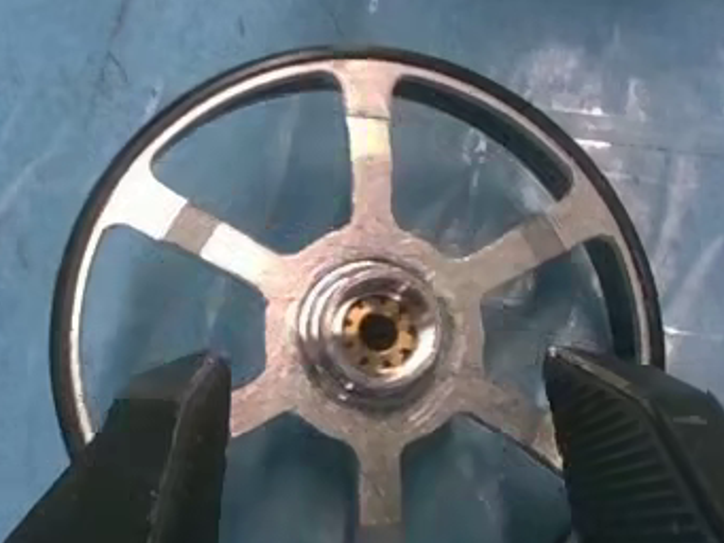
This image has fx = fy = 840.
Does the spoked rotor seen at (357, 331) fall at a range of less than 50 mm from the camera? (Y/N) N.
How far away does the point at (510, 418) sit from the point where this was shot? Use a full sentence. Along the camera's viewing axis, the point at (510, 418) is 119 mm out.
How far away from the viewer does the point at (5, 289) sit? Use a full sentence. The distance from the camera to the point at (5, 289) is 148 mm.
